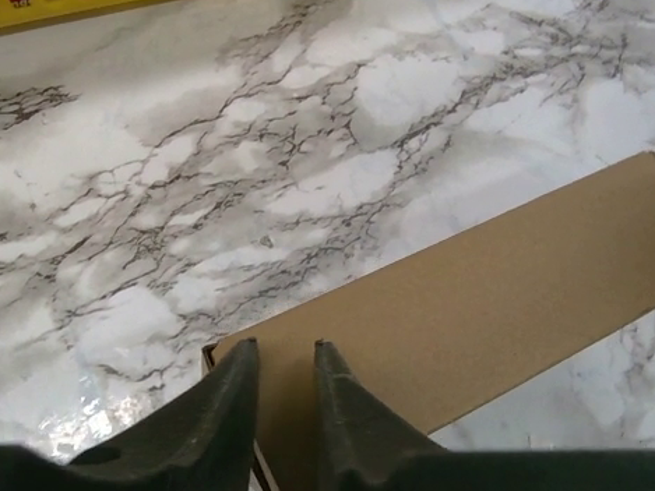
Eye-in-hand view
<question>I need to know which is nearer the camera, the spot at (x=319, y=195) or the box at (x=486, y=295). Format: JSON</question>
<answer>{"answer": "box at (x=486, y=295)"}</answer>
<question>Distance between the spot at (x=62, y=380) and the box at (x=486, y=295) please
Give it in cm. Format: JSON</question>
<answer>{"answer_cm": 17.4}</answer>
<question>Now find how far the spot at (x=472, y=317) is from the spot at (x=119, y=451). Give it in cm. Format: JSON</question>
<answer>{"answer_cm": 11.8}</answer>
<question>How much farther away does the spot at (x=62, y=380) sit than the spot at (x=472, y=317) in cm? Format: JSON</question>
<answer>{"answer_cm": 5.6}</answer>
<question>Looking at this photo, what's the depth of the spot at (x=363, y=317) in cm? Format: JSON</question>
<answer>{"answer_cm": 16.0}</answer>
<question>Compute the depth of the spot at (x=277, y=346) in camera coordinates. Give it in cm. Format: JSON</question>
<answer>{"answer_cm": 15.2}</answer>
